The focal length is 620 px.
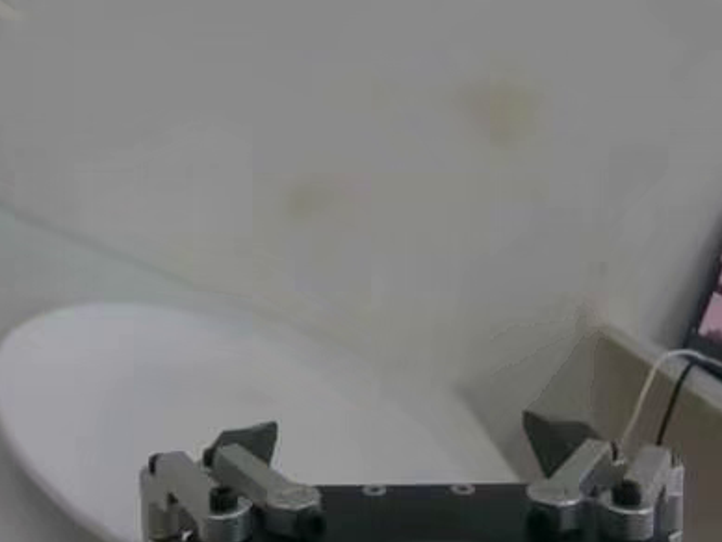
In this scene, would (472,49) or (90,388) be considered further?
(472,49)

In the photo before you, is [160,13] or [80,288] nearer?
[80,288]

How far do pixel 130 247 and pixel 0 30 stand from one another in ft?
0.789

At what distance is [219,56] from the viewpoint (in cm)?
64.2

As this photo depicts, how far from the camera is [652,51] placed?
27.21 inches

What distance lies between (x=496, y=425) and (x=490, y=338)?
0.112m

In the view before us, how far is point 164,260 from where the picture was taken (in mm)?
671

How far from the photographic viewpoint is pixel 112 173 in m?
0.650

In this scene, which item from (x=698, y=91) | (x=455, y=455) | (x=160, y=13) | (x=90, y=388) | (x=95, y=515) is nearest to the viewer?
(x=95, y=515)

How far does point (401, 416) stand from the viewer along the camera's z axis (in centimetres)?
56.6

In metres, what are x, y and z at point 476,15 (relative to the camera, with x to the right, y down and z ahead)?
(0.124, -0.273, 0.661)

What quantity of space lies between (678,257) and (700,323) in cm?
8.5

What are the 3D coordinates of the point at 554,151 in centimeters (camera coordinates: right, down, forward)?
(22.1, -13.7, 70.0)

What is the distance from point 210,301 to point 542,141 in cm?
41.0

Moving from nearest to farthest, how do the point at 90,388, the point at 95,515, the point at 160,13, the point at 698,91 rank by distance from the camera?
the point at 95,515
the point at 90,388
the point at 160,13
the point at 698,91

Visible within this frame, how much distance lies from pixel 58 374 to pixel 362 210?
0.396 m

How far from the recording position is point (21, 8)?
1.999ft

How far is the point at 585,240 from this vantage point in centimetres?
72.6

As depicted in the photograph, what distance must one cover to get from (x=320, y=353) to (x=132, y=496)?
1.176ft

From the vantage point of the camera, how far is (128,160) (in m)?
0.649

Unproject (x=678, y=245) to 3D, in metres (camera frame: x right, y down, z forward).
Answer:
(0.390, -0.031, 0.743)

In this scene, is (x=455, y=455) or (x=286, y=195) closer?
(x=455, y=455)

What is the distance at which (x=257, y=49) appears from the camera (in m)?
0.644
